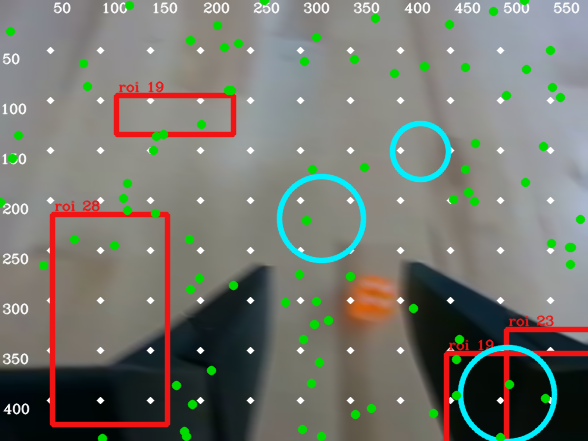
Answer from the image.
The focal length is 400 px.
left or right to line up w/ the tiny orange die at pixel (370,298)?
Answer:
Right.
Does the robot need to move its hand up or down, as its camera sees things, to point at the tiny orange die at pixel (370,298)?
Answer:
Down.
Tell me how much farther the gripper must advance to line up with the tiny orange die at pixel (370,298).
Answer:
3.7 cm.
